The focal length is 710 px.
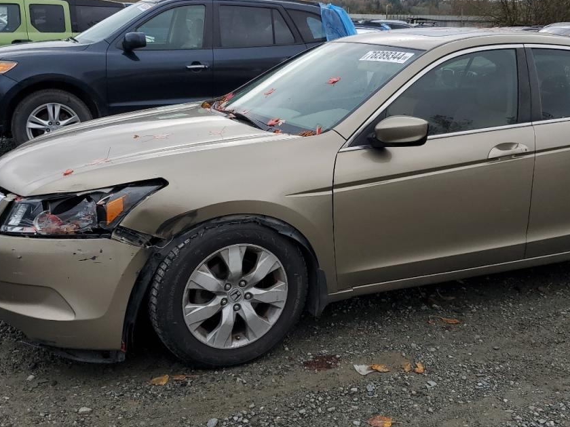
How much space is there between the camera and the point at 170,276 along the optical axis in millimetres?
3274

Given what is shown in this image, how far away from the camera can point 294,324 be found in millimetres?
3673

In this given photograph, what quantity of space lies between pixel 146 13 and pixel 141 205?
216 inches

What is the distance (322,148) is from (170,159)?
75 centimetres

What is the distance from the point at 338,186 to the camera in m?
3.57

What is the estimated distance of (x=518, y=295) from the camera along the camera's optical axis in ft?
14.7

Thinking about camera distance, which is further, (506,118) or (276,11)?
(276,11)

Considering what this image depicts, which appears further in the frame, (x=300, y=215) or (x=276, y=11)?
(x=276, y=11)

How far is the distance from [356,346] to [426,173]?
998 mm

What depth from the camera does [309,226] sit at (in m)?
3.53

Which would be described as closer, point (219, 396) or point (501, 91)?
point (219, 396)

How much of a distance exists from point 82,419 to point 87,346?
33cm

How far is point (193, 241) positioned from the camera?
10.8ft

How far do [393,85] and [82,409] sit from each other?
222 cm

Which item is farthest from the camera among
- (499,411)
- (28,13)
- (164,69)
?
(28,13)

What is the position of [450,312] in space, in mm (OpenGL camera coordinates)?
(994, -594, -4232)

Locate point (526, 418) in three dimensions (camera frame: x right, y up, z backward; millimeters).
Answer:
(1076, -917, -3111)

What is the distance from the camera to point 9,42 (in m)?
12.1

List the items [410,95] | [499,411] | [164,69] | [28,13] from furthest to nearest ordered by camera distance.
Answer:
[28,13], [164,69], [410,95], [499,411]

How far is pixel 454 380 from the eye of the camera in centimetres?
344

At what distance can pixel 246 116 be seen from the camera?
13.9 ft

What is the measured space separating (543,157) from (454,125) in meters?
0.60

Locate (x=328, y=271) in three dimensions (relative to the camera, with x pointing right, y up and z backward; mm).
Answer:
(225, -298, -3654)
